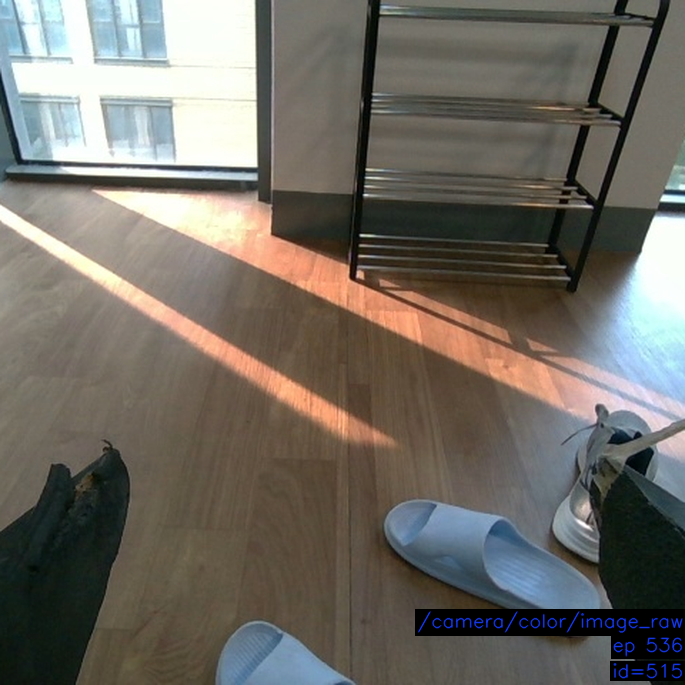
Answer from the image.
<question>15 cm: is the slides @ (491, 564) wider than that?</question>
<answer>No.</answer>
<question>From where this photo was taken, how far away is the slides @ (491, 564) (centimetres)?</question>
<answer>62.9 cm.</answer>
